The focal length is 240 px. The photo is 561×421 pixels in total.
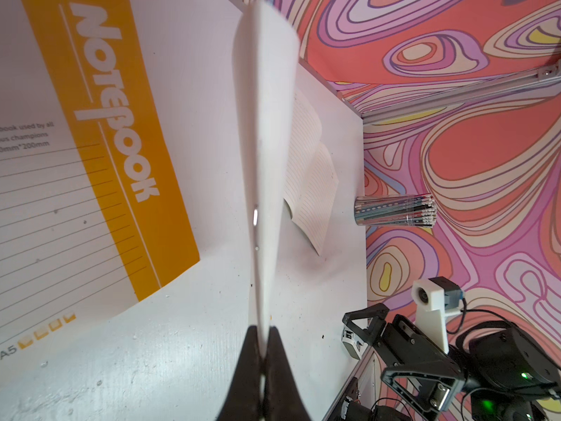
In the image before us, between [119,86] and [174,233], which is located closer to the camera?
[119,86]

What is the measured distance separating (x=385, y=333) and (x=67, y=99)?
1.562 ft

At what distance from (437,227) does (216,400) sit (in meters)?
0.742

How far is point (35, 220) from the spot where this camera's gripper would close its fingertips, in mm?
146

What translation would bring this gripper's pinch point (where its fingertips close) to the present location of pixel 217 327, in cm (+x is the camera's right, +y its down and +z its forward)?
(-7.1, 8.6, 19.4)

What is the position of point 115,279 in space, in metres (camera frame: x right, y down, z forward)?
(-0.120, 0.047, 0.162)

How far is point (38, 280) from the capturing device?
0.415ft

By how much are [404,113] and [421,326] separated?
65.6cm

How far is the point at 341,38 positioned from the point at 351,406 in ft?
2.533

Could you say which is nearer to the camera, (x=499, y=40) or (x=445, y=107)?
(x=499, y=40)

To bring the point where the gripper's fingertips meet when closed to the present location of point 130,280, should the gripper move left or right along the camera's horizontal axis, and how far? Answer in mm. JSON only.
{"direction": "left", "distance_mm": 106}

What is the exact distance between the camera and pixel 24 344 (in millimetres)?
122

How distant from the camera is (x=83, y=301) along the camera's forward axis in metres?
0.145

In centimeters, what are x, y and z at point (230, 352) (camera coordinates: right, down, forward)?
(-6.6, 17.5, 30.7)

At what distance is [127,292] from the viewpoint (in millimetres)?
168

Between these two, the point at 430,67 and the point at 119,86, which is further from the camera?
the point at 430,67

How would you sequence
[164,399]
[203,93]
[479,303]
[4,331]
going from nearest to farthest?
1. [4,331]
2. [164,399]
3. [203,93]
4. [479,303]

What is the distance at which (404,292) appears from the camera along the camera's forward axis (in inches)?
31.78

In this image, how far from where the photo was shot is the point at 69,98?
0.139 meters

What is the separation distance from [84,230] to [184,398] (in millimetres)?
209

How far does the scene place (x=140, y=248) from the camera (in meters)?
0.176

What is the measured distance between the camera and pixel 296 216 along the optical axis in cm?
44.2

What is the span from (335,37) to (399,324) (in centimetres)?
49.7

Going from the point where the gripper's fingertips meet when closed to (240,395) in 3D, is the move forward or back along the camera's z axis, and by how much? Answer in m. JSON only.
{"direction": "back", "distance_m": 0.033}

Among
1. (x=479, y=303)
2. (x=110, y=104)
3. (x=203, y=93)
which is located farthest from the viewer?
(x=479, y=303)

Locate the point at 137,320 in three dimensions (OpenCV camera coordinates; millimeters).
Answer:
(-135, 96, 211)

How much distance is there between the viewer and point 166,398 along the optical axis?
0.767 feet
